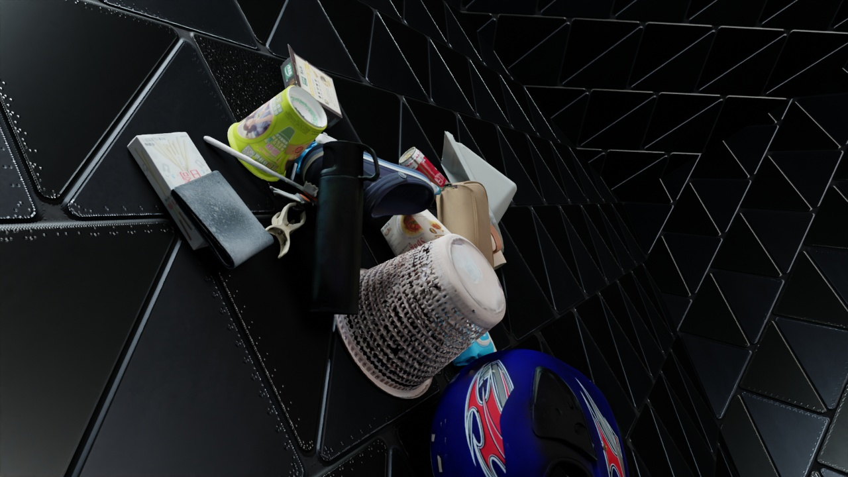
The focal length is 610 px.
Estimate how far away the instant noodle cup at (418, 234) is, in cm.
112.5
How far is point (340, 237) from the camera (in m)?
0.82
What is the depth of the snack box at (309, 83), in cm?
115.6
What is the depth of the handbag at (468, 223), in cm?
124.2
